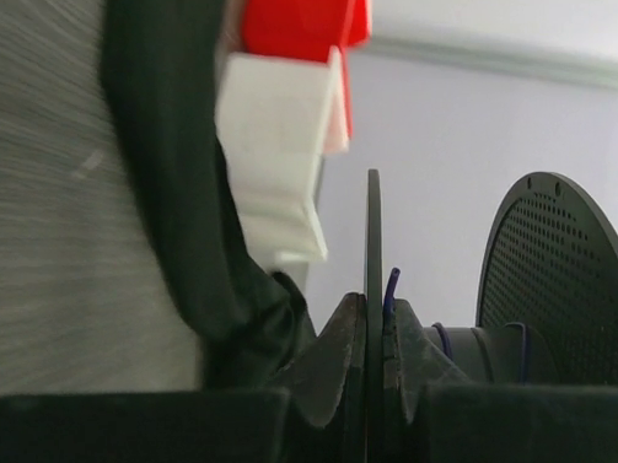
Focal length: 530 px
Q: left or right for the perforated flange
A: right
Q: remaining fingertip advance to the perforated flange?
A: approximately 1.3 centimeters
